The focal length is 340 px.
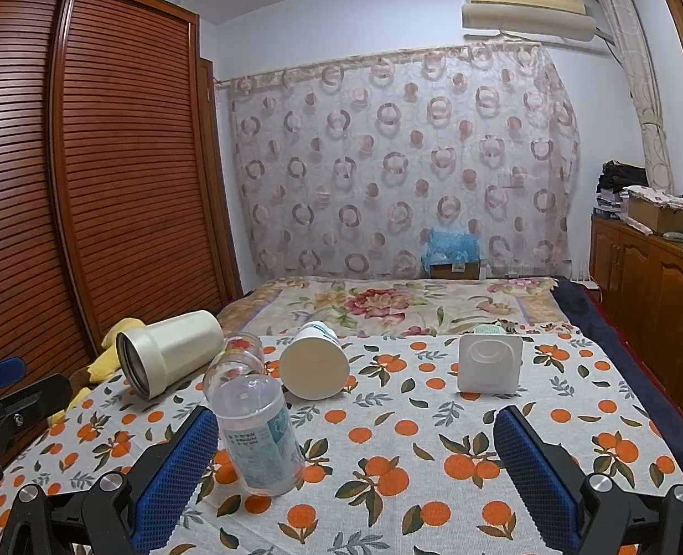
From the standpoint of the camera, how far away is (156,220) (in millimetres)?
1100

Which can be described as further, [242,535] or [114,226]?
[114,226]

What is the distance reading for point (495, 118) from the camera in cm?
179.7

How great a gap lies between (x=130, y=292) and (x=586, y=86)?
2.673 m

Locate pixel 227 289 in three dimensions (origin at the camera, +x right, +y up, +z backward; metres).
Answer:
(-0.526, -0.047, -1.512)

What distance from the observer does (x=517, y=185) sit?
1.868 m

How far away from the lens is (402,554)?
0.513ft

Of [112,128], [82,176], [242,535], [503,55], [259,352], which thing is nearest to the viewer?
[242,535]

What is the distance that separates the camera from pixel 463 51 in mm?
1718

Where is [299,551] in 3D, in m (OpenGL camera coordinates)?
(-0.030, -0.174, -0.166)

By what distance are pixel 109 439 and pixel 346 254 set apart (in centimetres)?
206.9

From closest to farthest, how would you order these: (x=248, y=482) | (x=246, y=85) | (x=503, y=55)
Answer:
(x=248, y=482)
(x=503, y=55)
(x=246, y=85)

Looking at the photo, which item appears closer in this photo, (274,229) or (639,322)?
(639,322)

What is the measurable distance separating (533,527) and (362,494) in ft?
0.415

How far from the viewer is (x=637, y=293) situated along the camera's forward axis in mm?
1232

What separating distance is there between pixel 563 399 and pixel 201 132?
1529 mm

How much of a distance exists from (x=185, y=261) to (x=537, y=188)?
196.5 cm

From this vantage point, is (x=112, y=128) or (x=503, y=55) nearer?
(x=112, y=128)

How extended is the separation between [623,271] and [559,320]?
927mm

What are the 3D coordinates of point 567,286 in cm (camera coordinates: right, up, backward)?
(96.4, -1.4, -123.5)

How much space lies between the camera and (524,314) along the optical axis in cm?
106.5

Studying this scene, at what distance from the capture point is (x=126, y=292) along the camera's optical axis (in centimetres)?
95.0

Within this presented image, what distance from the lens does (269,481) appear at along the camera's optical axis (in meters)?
0.213
